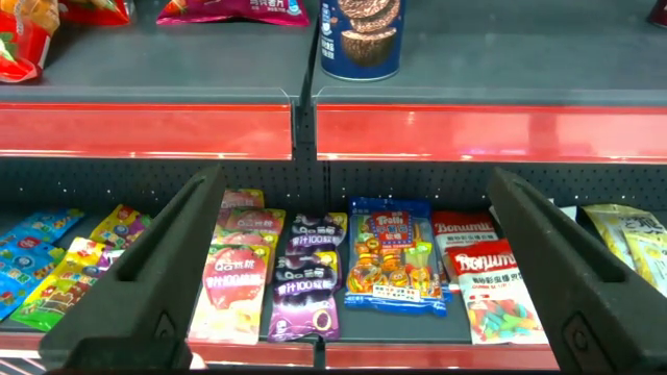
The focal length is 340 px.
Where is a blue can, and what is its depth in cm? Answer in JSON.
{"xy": [362, 22], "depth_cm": 23.6}
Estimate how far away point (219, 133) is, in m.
0.248
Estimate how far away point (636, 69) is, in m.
0.282
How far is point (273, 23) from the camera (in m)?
0.377
